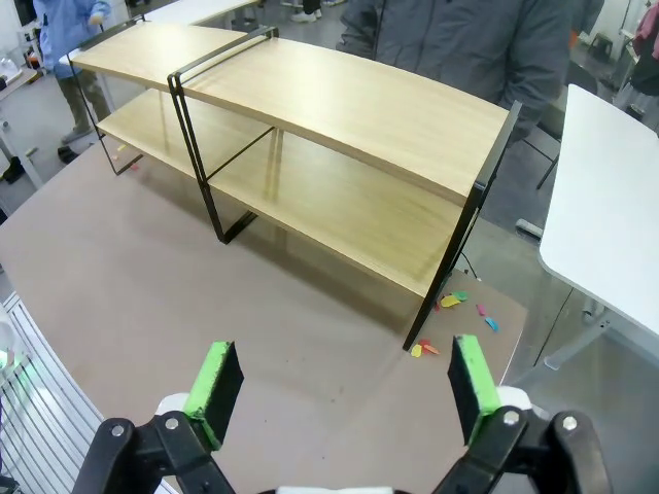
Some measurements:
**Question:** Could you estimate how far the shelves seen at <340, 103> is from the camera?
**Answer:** It's 16.1 in away.

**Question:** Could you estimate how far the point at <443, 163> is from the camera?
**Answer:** It's 13.7 in away.

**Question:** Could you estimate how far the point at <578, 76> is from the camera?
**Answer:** It's 63.7 in away.

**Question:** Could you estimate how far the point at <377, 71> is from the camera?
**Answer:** It's 18.3 in away.

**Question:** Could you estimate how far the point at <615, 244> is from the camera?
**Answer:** It's 26.3 in away.

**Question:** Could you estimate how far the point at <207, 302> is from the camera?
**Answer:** It's 25.1 in away.

